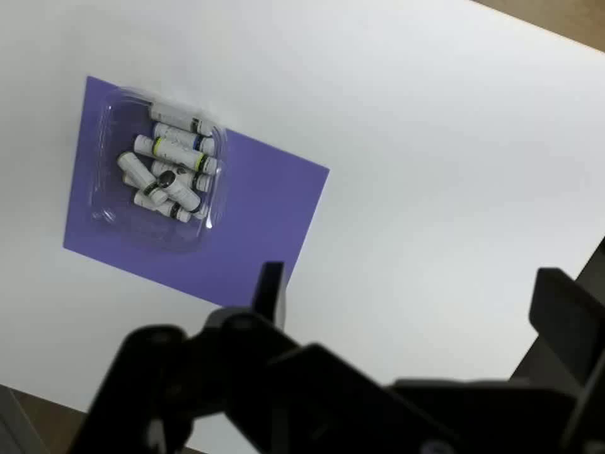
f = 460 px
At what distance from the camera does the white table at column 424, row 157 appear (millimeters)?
581 mm
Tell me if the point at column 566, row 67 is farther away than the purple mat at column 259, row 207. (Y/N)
N
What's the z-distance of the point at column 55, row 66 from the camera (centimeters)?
59.7 cm
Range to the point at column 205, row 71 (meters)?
0.574 m
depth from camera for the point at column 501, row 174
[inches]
22.7 in
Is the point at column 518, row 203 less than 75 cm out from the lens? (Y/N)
Y
